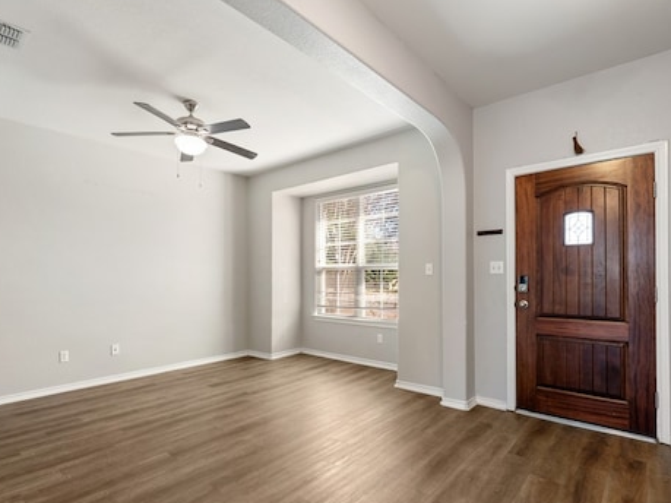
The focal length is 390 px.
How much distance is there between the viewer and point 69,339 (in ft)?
13.5

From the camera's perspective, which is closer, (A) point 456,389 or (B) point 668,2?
(B) point 668,2

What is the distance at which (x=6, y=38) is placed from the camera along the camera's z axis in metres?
2.60

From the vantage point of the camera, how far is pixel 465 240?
3.58 metres

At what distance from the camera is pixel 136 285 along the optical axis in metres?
4.72

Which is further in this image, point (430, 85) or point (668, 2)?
point (430, 85)

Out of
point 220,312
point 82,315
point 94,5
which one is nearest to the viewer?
point 94,5

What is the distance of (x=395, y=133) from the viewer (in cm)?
438

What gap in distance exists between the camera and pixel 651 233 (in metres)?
2.88

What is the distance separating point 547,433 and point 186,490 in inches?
102

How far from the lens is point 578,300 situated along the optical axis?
10.3 ft

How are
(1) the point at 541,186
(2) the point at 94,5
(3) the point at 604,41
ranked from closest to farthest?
(2) the point at 94,5, (3) the point at 604,41, (1) the point at 541,186

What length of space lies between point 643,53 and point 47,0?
391 centimetres

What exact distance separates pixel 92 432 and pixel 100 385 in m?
1.46

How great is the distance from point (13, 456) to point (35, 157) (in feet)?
9.59

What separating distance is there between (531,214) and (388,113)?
1604 millimetres

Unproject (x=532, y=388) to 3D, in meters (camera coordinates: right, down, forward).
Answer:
(1.70, 1.18, 3.31)

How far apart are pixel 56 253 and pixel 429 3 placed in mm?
4193

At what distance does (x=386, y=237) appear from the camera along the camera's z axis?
5.30 meters

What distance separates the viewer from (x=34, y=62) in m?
2.88

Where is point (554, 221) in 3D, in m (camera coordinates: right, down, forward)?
(1.82, -0.24, 3.28)

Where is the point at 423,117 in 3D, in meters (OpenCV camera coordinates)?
(0.69, -1.05, 3.18)

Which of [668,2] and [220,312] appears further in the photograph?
[220,312]
